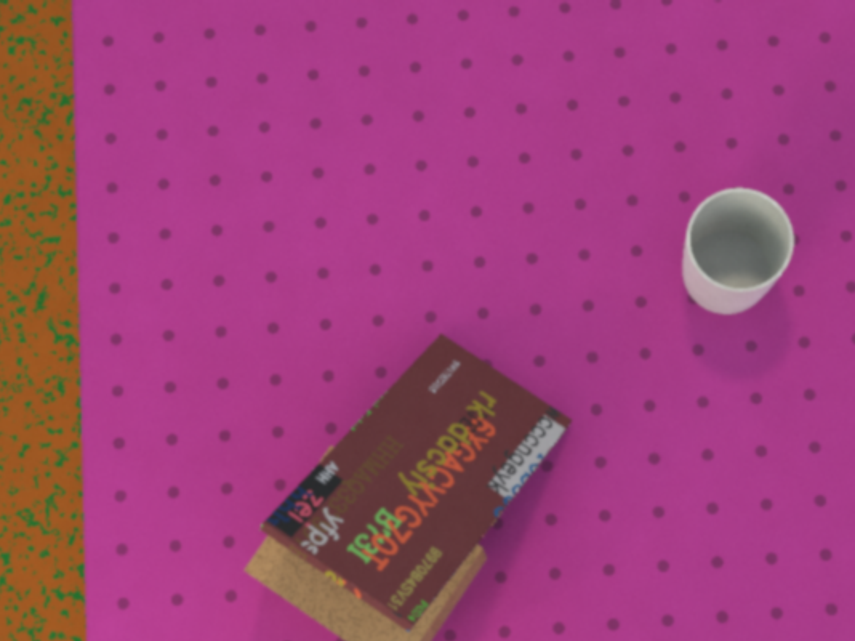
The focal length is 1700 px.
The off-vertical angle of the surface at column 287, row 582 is 90°.
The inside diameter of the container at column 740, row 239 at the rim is 0.055 meters.
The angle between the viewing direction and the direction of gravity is 13°.
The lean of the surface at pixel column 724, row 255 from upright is 90°.
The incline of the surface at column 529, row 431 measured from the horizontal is 38°.
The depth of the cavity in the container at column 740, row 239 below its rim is 0.069 meters.
